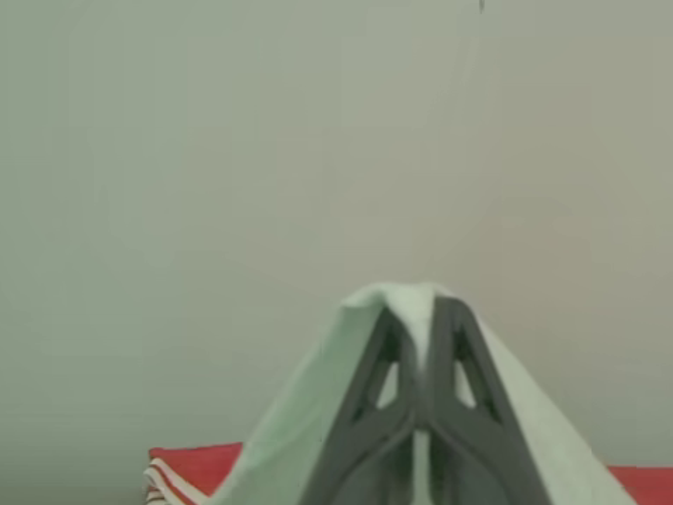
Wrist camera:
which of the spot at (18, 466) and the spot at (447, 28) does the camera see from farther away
The spot at (18, 466)
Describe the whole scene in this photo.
A dark grey gripper is at the bottom of the view, with a pale cloth pinched at its tip and draping down on both sides. Behind it, red fabric shows on both sides, with light stripes on the left part. A plain, pale wall fills most of the background.
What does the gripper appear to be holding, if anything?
A pale, whitish-green cloth.
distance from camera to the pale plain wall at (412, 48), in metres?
About 0.405 metres
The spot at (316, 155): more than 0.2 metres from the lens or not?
Yes
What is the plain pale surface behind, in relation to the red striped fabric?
It is behind and above the red fabric.
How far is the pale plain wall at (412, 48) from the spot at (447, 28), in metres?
About 0.024 metres
